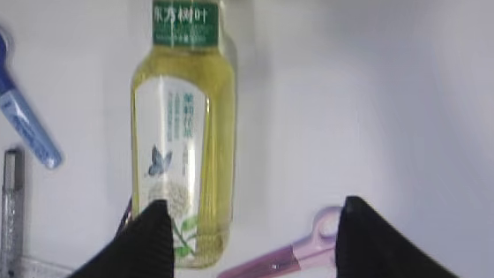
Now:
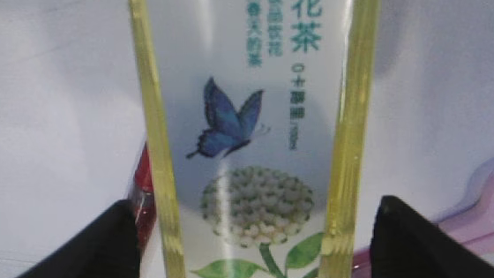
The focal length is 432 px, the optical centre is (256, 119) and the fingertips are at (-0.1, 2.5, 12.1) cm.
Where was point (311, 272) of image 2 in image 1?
[192, 234]
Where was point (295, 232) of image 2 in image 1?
[185, 213]
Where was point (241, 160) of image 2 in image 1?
[163, 178]
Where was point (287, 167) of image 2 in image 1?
[181, 182]
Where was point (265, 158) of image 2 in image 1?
[173, 178]
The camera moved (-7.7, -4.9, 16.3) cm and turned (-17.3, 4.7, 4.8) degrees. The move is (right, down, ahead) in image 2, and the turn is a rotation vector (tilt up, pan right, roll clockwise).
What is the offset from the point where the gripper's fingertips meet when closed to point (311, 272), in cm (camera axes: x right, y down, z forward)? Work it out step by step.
Match in image 1: (192, 234)
Lens distortion: small
With the camera's turn undone = (192, 234) rotated by (17.3, -4.7, -4.8) degrees = (162, 108)
Parallax in y = 108 − 272 = -164 px
Pixels from centre = 108 − 119 = -11 px
Depth = (focal length × move down − pixels from centre × move ahead) / parallax = (432 × (-4.9) − (-11) × 16.3) / (-164) = (-2116.8 − (-179.3)) / (-164) = -1937.5 / (-164) = 11.8 cm
Right of the camera = (x − centre x) × depth / focal length = (311 − 256) × 11.8 / 432 = 1.5 cm
Down from the camera = (y − centre y) × depth / focal length = (272 − 119) × 11.8 / 432 = 4.2 cm
Offset = (right, down, depth) − fingertips = (1.5, 4.2, 11.8) − (-0.1, 2.5, 12.1) = (1.6, 1.7, -0.3) cm
If I closed now, would that point be between the fingertips? maybe
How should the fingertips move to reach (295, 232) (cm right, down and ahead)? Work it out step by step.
Match in image 1: (185, 213)
Lens distortion: small
With the camera's turn undone = (185, 213) rotated by (17.3, -4.7, -4.8) degrees = (152, 89)
Parallax in x = 152 − 295 = -143 px
Pixels from centre = 152 − 256 = -104 px
Depth = (focal length × move right − pixels from centre × move ahead) / parallax = (432 × (-7.7) − (-104) × 16.3) / (-143) = (-3326.4 − (-1695.2)) / (-143) = -1631.2 / (-143) = 11.4 cm
Right of the camera = (x − centre x) × depth / focal length = (295 − 256) × 11.4 / 432 = 1.0 cm
Down from the camera = (y − centre y) × depth / focal length = (232 − 119) × 11.4 / 432 = 3.0 cm
Offset = (right, down, depth) − fingertips = (1.0, 3.0, 11.4) − (-0.1, 2.5, 12.1) = (1.1, 0.5, -0.7) cm
If I closed now, would that point be between the fingertips? yes
